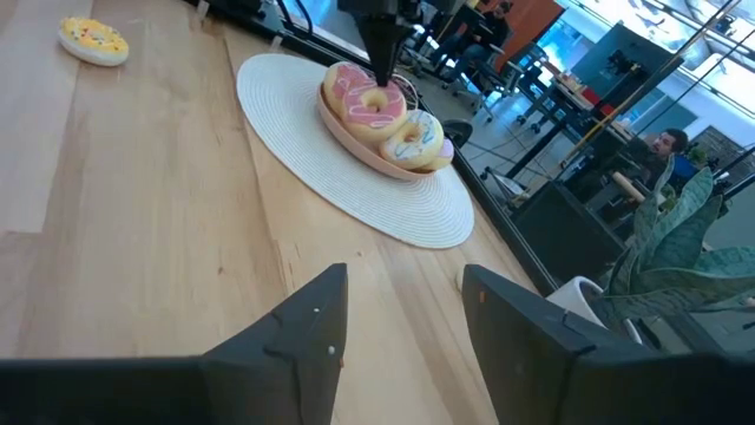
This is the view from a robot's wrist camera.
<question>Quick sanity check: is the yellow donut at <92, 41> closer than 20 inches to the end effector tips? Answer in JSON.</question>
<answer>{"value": true}</answer>
